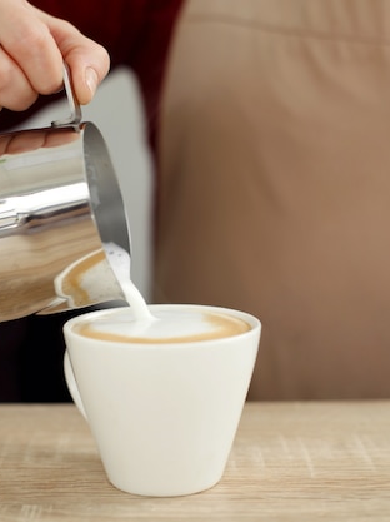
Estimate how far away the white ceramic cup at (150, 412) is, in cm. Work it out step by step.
Edge pixels: (64, 372), (253, 372)
True size ≈ 12.0 cm
Size in pixels = 253 − 64 = 189 px
Focal length ≈ 910 px
Depth = focal length × true size / size in pixels = 910 × 12.0 / 189 = 57.8 cm
